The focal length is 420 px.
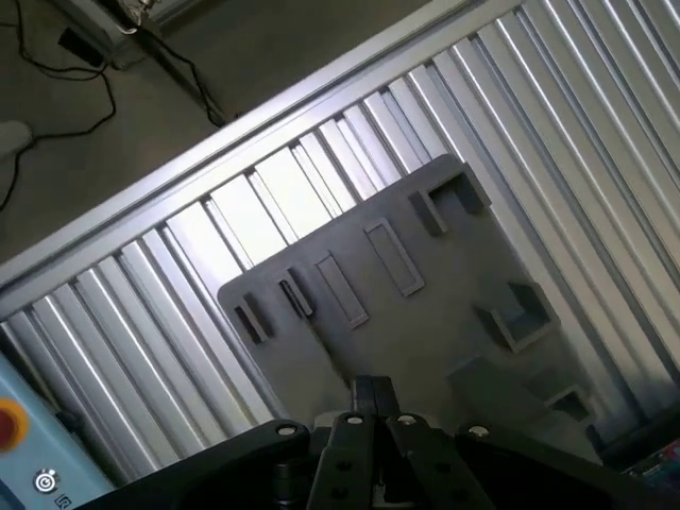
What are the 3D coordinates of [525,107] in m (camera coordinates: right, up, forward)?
(0.144, 0.118, 0.321)

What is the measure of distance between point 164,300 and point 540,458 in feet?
0.951

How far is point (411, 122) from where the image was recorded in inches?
12.59

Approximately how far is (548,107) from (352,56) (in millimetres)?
157

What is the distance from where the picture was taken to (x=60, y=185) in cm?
118.4

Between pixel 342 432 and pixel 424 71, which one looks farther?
pixel 424 71

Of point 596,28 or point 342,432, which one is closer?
point 342,432

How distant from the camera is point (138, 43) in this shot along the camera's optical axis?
1.349ft

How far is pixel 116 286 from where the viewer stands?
31.8cm

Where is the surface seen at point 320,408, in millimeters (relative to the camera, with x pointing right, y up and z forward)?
(-14, -111, 313)

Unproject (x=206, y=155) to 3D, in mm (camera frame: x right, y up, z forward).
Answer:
(-101, 79, 317)

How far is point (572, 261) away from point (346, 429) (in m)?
0.285

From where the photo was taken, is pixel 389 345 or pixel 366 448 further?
pixel 389 345

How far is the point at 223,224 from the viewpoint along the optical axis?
1.050ft

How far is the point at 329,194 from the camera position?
0.320 meters

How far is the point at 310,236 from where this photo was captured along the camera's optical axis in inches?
12.31

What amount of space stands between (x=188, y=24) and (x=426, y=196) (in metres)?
1.171

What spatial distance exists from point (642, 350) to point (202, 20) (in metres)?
1.267

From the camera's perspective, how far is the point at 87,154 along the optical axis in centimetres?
118.7

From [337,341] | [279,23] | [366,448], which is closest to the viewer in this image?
[366,448]

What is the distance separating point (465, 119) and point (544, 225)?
0.102 meters

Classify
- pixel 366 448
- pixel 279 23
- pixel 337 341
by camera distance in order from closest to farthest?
pixel 366 448
pixel 337 341
pixel 279 23

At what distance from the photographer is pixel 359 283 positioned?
0.311 m
